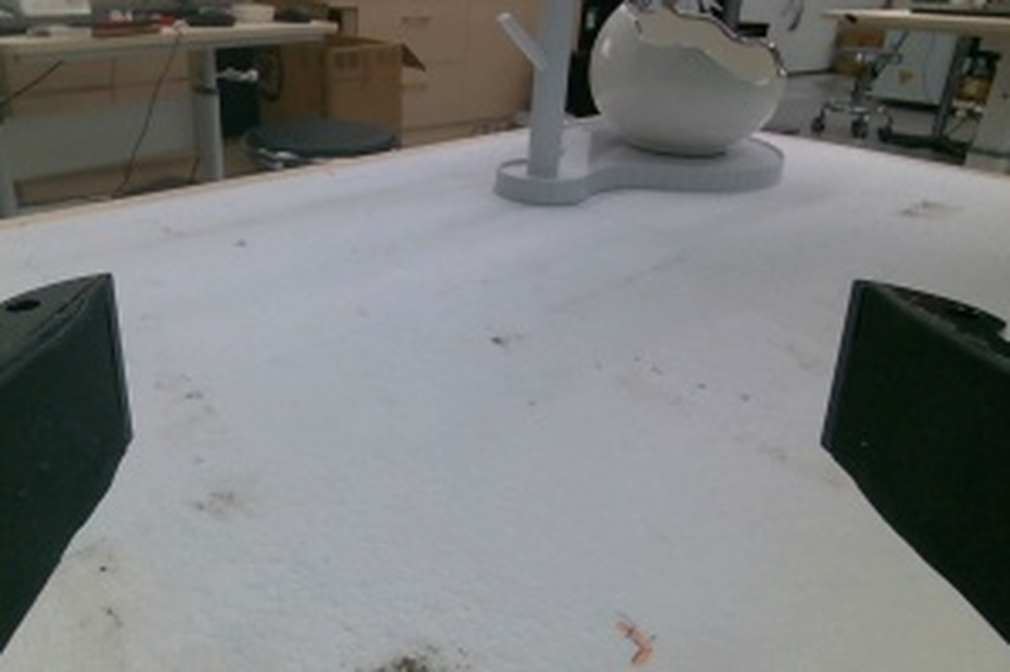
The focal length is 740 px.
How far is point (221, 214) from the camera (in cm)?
41.8
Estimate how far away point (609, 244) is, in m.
0.393
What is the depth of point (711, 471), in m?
0.218
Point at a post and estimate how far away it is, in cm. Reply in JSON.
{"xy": [559, 15], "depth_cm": 42.9}
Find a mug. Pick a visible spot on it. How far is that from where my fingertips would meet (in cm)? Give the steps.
Where the fingertips would meet: pixel (464, 315), depth ≈ 11.4 cm
Mug: pixel (680, 72), depth ≈ 48.3 cm
Ahead = object depth - fingertip depth = 48.3 - 11.4 = 36.9 cm
Right of the fingertips ≈ 17.4 cm
Down from the fingertips ≈ -13.6 cm
Straight-line distance = sqrt(ahead^2 + right^2 + down^2) = sqrt(36.9^2 + 17.4^2 + (-13.6)^2) = 43.0 cm
